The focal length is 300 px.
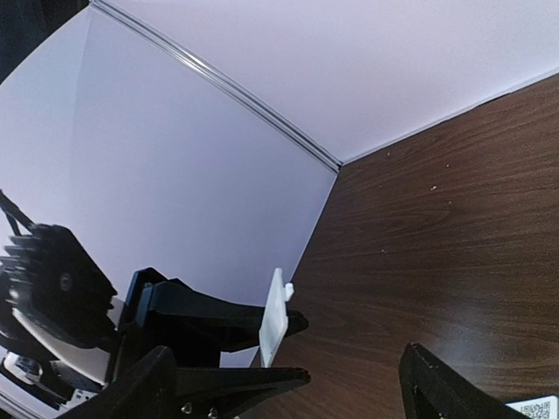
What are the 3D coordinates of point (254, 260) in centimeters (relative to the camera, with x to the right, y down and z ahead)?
(-7.3, 13.2, 72.9)

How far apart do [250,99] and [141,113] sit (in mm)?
301

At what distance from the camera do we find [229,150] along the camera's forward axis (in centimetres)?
75.4

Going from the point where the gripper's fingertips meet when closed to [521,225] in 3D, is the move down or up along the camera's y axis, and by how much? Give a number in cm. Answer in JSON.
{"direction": "up", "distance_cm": 3.2}

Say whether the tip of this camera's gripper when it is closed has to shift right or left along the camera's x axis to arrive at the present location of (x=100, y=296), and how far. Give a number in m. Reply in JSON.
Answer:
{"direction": "left", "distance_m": 0.082}

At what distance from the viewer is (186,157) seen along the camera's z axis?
698 millimetres

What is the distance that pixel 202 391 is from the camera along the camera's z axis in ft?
0.354

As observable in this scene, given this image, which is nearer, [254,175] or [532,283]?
[532,283]

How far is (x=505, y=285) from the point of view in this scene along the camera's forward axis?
265 millimetres

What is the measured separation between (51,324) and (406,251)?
460 mm

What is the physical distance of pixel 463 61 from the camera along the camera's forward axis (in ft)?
1.409

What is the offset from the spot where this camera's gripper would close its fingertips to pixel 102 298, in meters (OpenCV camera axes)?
(-0.082, -0.014, 0.018)

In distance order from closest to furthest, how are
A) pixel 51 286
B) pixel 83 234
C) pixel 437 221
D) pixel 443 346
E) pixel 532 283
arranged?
pixel 51 286 < pixel 532 283 < pixel 443 346 < pixel 437 221 < pixel 83 234

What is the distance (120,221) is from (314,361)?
0.502 m

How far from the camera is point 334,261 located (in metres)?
0.602

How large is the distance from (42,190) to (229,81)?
0.566 m

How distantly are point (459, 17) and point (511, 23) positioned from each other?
91 millimetres

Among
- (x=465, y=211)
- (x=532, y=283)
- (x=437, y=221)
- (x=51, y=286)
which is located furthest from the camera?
(x=437, y=221)

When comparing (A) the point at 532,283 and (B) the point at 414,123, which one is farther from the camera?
(B) the point at 414,123

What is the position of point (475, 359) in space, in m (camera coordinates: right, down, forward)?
(0.208, 0.165, 0.246)

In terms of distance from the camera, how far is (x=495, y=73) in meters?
0.407

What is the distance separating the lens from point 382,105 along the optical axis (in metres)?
0.624

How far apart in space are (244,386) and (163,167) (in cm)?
64.4

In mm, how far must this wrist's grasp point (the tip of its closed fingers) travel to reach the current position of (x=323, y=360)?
414

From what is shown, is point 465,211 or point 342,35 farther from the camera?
point 342,35

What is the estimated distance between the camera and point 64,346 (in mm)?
99

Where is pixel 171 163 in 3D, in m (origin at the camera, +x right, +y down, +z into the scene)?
(-0.271, -0.106, 0.677)
